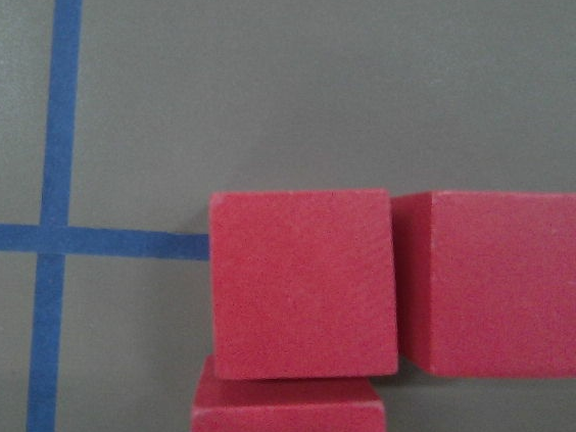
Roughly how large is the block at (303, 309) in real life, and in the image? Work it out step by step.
Physical span ~ 4.9 cm
Edge pixels: (300, 190), (305, 377)
Span in pixels = sqrt((305 - 300)**2 + (377 - 190)**2) = 187 px
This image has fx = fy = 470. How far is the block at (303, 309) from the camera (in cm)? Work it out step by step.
Depth = focal length * physical span / span in pixels = 470 * 4.9 / 187 = 12.3 cm
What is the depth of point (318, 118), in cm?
18.0
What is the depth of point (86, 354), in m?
0.173
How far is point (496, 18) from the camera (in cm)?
18.4
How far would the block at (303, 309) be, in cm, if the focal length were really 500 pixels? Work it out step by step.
Depth = focal length * physical span / span in pixels = 500 * 4.9 / 187 = 13.1 cm
